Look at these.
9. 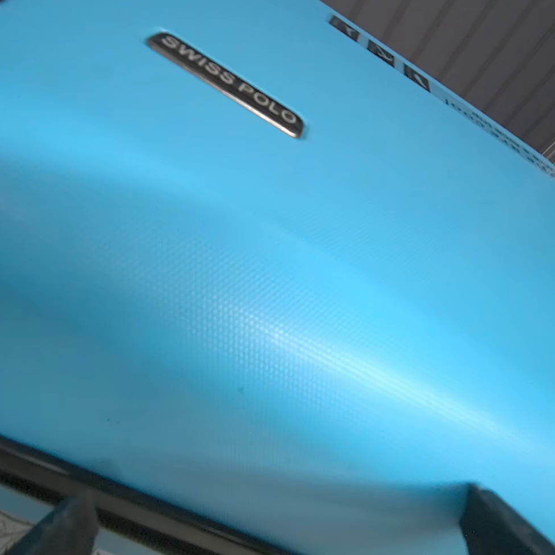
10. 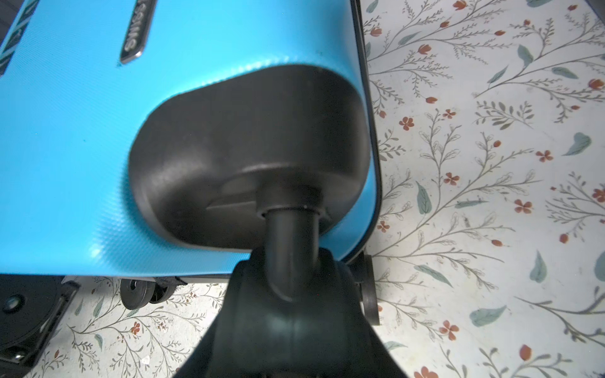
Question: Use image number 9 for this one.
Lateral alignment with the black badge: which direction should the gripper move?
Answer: left

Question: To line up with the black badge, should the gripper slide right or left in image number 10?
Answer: left

